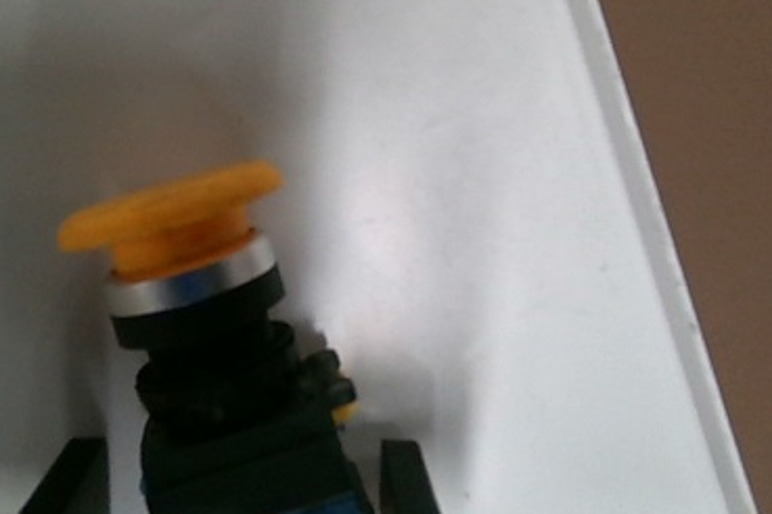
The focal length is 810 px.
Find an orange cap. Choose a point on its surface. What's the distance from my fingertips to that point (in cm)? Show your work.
Where the fingertips would meet: pixel (251, 483), depth ≈ 16.4 cm
Orange cap: pixel (180, 226), depth ≈ 13.4 cm
Forward = object depth - fingertip depth = 13.4 - 16.4 = -3.0 cm
Right of the fingertips ≈ -1.0 cm
Down from the fingertips ≈ -5.4 cm
Straight-line distance = √(forward² + right² + down²) = √((-3.0)² + (-1.0)² + (-5.4)²) = 6.3 cm
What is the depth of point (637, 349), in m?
0.17
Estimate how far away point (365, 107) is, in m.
0.16
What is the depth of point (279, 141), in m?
0.16
